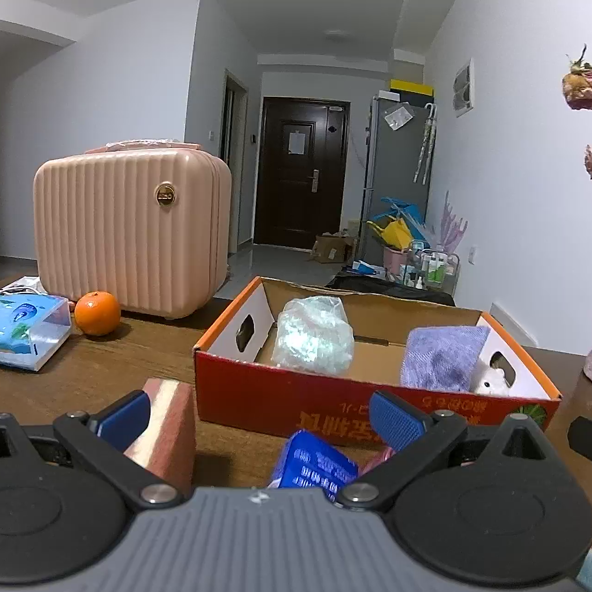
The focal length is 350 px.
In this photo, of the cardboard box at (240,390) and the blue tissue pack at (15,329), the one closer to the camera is the cardboard box.
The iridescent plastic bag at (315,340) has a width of 5.6 cm.
